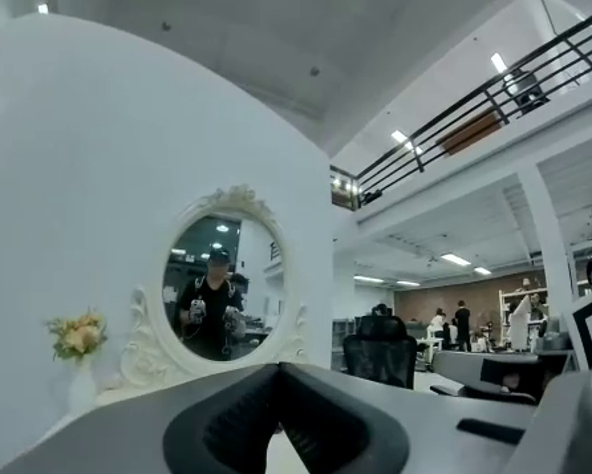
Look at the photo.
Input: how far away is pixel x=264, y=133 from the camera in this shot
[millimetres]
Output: 1012 millimetres.
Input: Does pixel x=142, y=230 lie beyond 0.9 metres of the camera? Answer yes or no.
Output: No.
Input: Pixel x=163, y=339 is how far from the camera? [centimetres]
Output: 51.2 centimetres.
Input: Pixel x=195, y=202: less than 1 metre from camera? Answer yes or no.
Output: Yes.
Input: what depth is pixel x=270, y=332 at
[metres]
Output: 0.718 metres.
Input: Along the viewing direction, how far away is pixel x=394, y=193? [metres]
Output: 2.944 metres.
